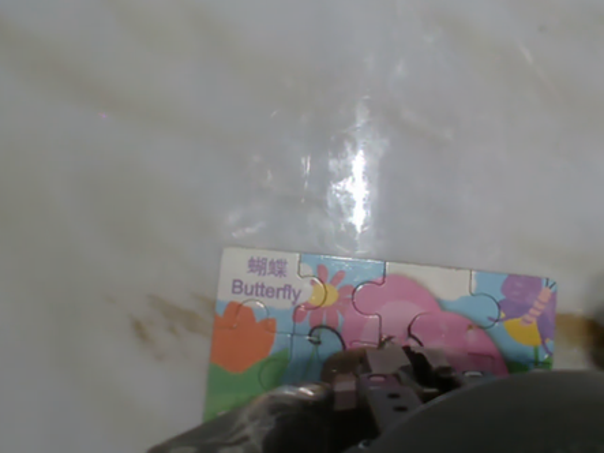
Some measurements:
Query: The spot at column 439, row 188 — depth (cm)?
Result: Roughly 22.7 centimetres from the viewpoint.
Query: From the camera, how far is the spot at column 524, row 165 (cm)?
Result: Depth: 22.6 centimetres.
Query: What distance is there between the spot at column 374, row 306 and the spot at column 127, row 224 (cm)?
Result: My estimate is 9.6 centimetres.
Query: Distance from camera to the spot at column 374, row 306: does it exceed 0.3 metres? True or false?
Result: false
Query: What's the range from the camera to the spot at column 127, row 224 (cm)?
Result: That's 23.1 centimetres.
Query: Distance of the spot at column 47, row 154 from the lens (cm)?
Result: Roughly 23.4 centimetres.
